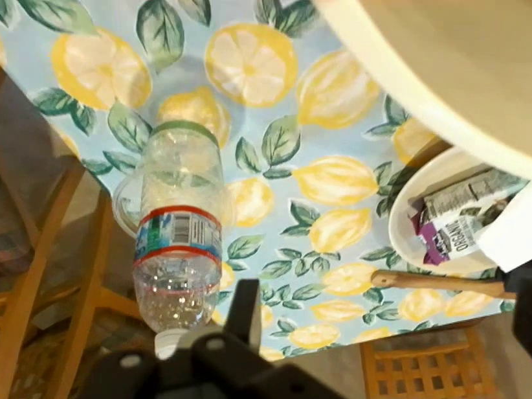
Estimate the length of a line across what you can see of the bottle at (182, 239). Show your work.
True span ≈ 6.1 cm
Opposite edges: (137, 236), (220, 243)
Span in the image = √((220 − 137)² + (243 − 236)²) = 83 px
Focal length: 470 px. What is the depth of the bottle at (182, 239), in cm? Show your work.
Depth = focal length × true span / span in the image = 470 × 6.1 / 83 = 34.5 cm
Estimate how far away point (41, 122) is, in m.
1.34
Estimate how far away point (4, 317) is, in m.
1.01
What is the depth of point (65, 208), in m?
1.27
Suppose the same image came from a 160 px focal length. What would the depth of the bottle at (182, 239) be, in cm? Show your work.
Depth = focal length × true span / span in the image = 160 × 6.1 / 83 = 11.8 cm
